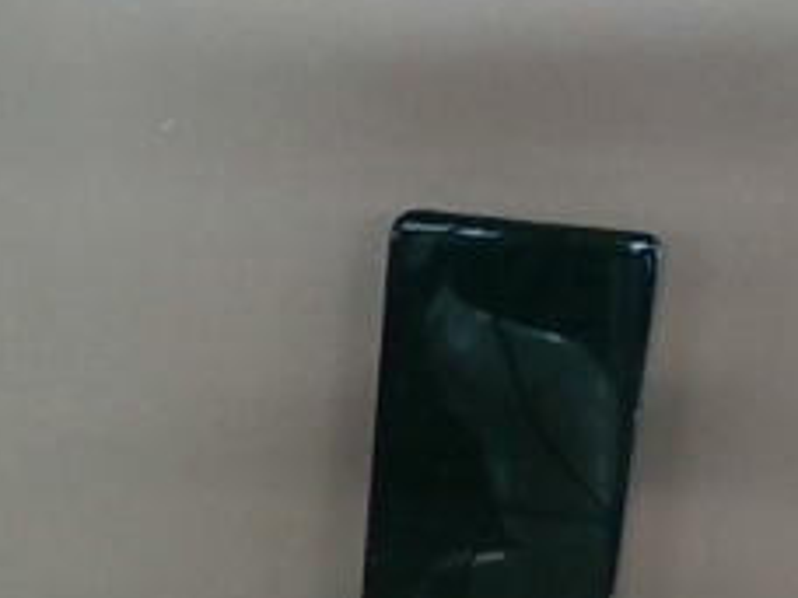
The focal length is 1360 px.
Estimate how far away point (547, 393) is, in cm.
36.6
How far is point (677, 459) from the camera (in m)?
0.39
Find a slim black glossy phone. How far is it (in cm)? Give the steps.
Position in the image: (512, 340)
Edges: (373, 469), (623, 495)
Apparent size = √((623 − 373)² + (495 − 469)²) = 251 px
Physical size ≈ 6.9 cm
Depth = focal length × physical size ÷ apparent size = 1360 × 6.9 ÷ 251 = 37.4 cm
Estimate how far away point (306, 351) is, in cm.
37.1
